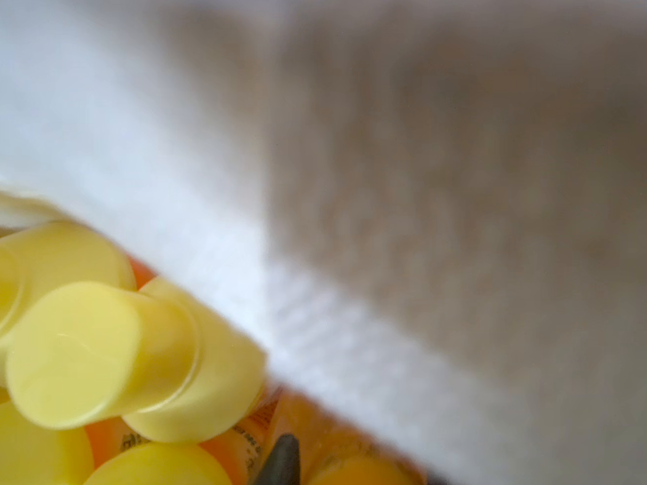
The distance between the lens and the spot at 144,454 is 4.1 inches.
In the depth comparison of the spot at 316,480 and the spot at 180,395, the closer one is the spot at 316,480.
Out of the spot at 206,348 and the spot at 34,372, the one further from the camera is the spot at 206,348.
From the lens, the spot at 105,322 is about 2.8 inches away.
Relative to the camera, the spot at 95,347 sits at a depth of 2.8 inches.
